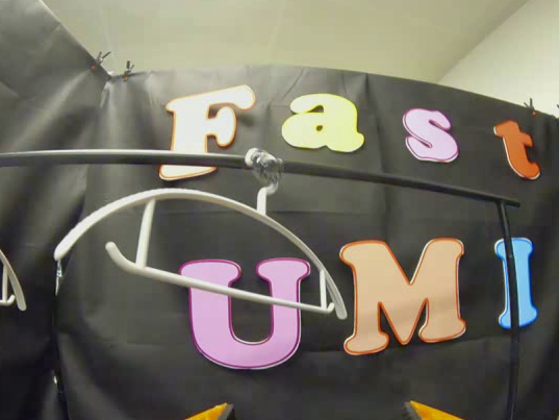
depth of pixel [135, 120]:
94.5 cm.
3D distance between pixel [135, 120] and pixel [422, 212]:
89.5 cm.
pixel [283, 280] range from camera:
73.8 cm.
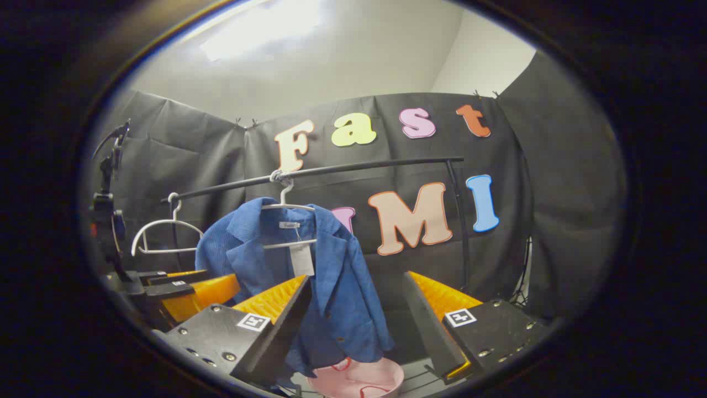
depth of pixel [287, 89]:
167.9 cm.
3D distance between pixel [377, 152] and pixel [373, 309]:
73.4 cm.
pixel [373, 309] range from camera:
41.9 cm.
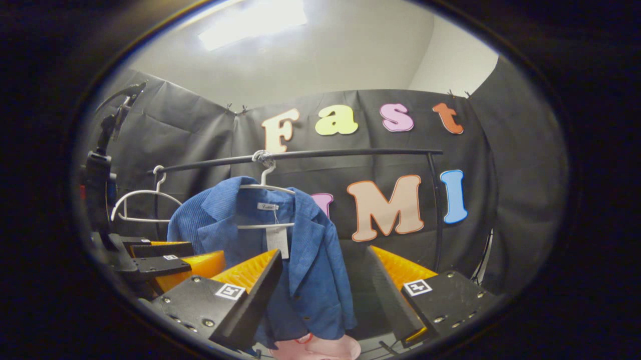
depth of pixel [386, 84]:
165.2 cm.
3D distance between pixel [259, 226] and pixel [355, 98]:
96.6 cm.
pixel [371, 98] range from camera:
84.6 cm.
